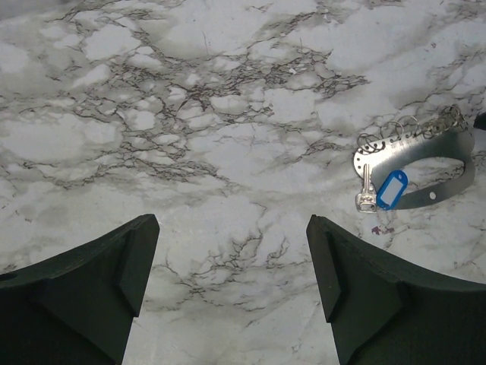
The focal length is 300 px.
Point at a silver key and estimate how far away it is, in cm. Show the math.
Pixel: (367, 198)
Endpoints: (366, 163), (366, 212)
Apparent span = 212 − 163 = 49 px
Physical span ≈ 5.3 cm
Distance = focal length × physical span / apparent span = 300 × 5.3 / 49 = 32.4 cm
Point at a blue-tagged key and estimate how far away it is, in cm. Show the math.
Pixel: (393, 186)
Endpoints: (383, 184), (401, 195)
Apparent span = √((401 − 383)² + (195 − 184)²) = 21 px
Physical span ≈ 2.4 cm
Distance = focal length × physical span / apparent span = 300 × 2.4 / 21 = 34.3 cm
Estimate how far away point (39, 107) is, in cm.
29.9
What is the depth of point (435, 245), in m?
0.312
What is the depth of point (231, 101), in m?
0.321
